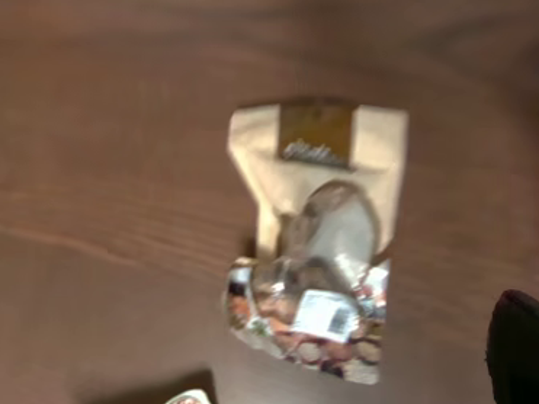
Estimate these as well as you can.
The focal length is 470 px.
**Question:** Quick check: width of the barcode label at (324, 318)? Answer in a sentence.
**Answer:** Width-wise, the barcode label at (324, 318) comes in at 0.047 metres.

